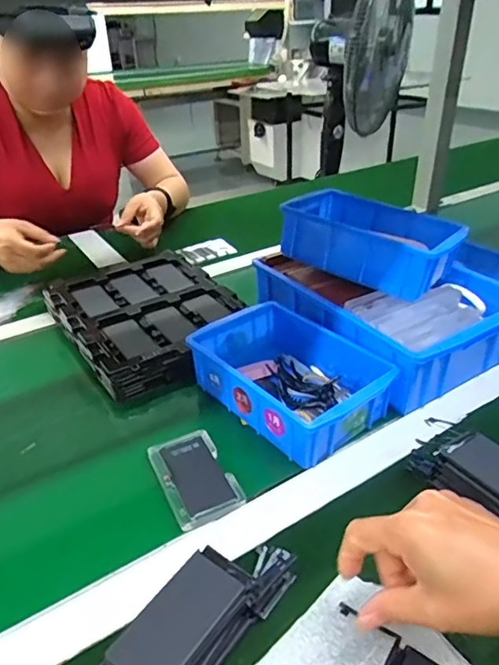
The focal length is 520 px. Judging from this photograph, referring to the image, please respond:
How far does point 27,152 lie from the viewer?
3.098 ft

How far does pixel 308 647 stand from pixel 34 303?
59.6 cm

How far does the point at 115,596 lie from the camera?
38.4 centimetres

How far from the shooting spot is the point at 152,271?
0.796 metres

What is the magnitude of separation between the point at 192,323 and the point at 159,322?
1.69 inches

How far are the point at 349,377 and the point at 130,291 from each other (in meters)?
0.339

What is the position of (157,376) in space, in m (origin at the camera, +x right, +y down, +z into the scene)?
(-0.107, 0.051, 0.599)

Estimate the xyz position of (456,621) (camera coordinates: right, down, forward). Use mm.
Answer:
(112, 157, 281)

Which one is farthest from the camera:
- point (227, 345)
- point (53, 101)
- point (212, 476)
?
point (53, 101)

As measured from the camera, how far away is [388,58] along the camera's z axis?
4.510 ft

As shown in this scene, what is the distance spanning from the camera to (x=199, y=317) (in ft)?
2.215

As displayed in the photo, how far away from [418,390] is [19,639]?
16.09 inches

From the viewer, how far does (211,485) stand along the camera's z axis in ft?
1.529

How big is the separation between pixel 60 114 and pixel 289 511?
0.822m

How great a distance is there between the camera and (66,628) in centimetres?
36.4

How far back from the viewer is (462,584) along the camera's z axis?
0.281 meters

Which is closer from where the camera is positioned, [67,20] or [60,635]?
[60,635]

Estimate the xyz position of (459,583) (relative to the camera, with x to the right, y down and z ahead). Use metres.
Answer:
(0.114, 0.137, 0.282)

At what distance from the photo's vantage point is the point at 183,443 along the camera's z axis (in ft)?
1.690

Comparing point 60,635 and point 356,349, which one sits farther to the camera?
point 356,349

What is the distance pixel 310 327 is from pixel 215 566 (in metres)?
0.317

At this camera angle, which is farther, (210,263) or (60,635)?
(210,263)

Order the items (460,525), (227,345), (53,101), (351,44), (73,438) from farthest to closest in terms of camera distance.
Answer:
(351,44)
(53,101)
(227,345)
(73,438)
(460,525)
